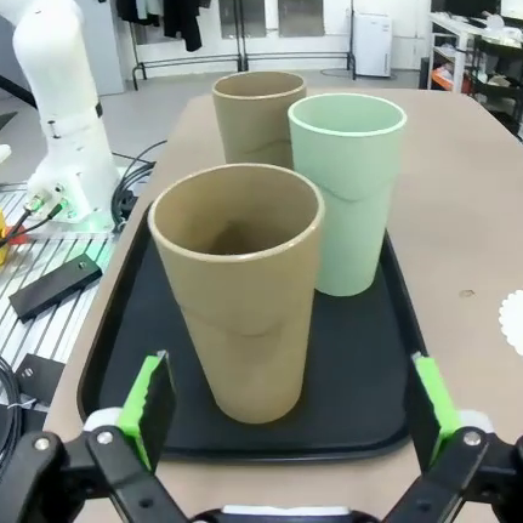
1. If you flipped this picture across its vertical axis, on which side of the tan cup at (x=236, y=228) would the mint cup at (x=346, y=135) be: left or right?
left
2. To move the view from the mint cup at (x=346, y=135) over to the tan cup at (x=236, y=228), should the frame pan left or right?
left
